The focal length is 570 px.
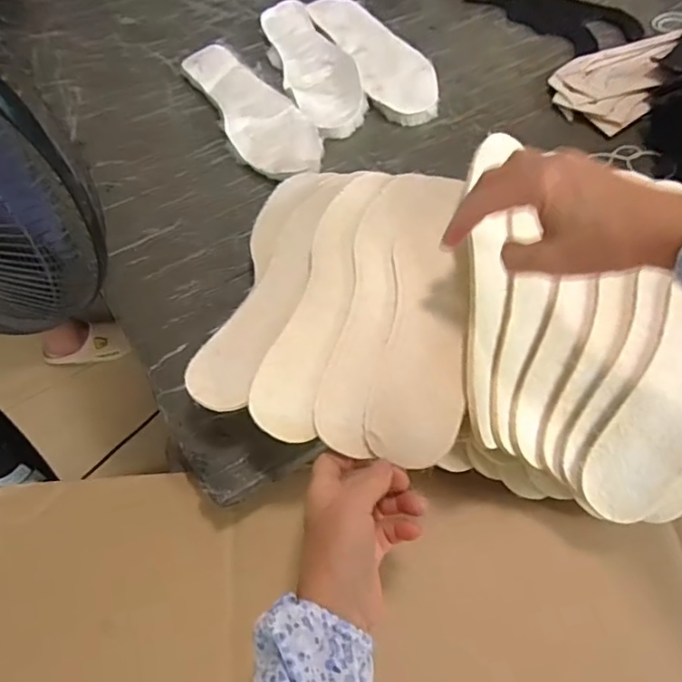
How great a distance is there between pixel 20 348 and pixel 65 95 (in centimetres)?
75.1

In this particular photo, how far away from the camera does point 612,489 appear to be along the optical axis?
1.347ft

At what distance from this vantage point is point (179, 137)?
2.273 feet

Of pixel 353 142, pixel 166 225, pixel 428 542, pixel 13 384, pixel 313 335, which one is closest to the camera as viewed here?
pixel 313 335

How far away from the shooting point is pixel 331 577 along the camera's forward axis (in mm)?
301

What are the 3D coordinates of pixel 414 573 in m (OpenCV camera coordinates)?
(0.064, 0.205, 0.489)

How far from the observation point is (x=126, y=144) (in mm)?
688

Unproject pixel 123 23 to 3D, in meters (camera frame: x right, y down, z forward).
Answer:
(-0.305, -0.444, 0.814)

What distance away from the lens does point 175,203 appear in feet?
2.044

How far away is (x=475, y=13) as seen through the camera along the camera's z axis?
82.0cm

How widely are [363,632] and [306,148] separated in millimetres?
511

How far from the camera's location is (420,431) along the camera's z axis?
0.387m

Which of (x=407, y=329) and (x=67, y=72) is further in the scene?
(x=67, y=72)

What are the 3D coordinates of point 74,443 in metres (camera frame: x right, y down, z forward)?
(-0.646, 0.249, 1.349)

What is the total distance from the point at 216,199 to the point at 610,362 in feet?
1.405

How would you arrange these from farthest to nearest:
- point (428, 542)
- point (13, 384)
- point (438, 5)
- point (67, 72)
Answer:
point (13, 384)
point (438, 5)
point (67, 72)
point (428, 542)

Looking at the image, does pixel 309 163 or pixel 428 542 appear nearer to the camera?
pixel 428 542

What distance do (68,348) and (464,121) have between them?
1.059m

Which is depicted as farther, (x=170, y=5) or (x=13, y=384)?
(x=13, y=384)

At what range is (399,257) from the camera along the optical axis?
474 millimetres

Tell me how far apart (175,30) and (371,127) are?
348 mm

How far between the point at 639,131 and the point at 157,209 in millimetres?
553

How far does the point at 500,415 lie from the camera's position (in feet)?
1.339
